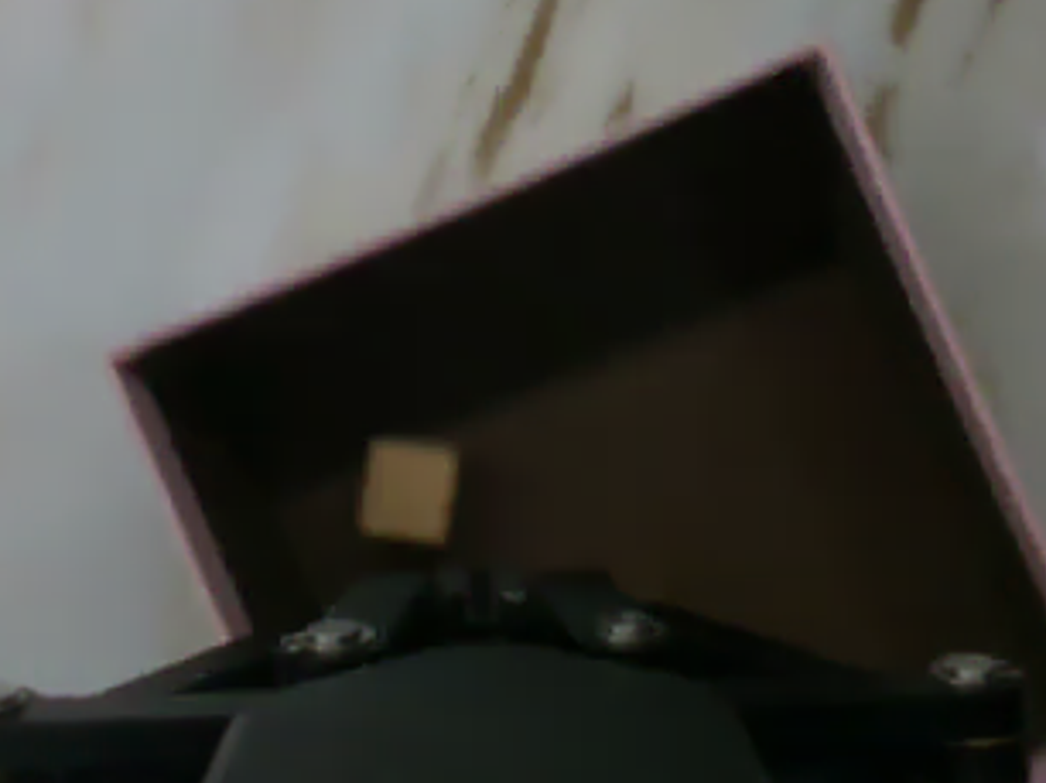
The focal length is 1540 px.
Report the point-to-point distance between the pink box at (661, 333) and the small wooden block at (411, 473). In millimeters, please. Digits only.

64

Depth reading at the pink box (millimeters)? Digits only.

348

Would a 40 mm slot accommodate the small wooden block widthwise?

yes

